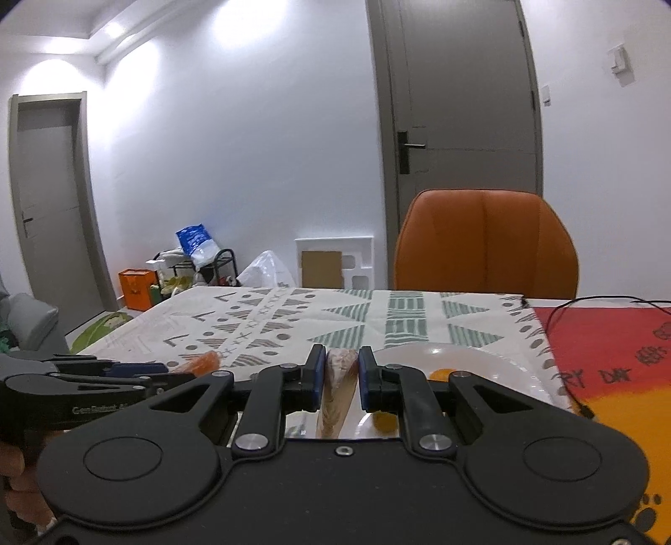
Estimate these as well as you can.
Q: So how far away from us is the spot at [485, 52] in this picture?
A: about 1.24 metres
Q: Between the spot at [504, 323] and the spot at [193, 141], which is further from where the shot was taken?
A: the spot at [193, 141]
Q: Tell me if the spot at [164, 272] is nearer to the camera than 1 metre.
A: no
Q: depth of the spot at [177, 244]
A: about 2.10 metres
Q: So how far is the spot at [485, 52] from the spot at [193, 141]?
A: about 1.89 metres
